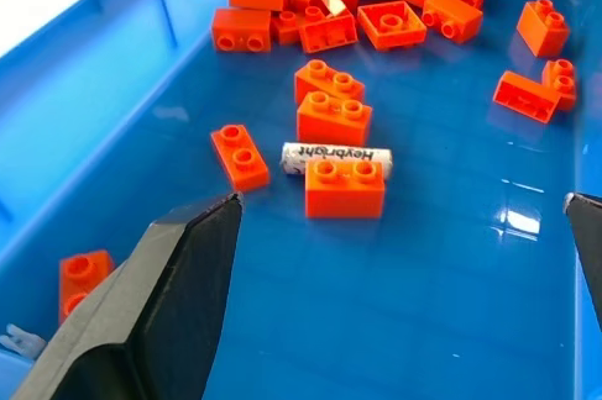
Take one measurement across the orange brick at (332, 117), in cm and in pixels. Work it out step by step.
Real size ≈ 3.2 cm
Edge pixels: (297, 115), (369, 121)
Size in pixels = √((369 - 297)² + (121 - 115)²) = 72 px
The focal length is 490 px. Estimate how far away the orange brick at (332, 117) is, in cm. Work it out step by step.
Depth = focal length · real size / size in pixels = 490 · 3.2 / 72 = 21.8 cm
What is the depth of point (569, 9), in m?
0.320
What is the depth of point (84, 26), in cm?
18.9
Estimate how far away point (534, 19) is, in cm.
28.3
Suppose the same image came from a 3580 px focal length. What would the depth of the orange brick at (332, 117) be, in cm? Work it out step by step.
Depth = focal length · real size / size in pixels = 3580 · 3.2 / 72 = 159.1 cm
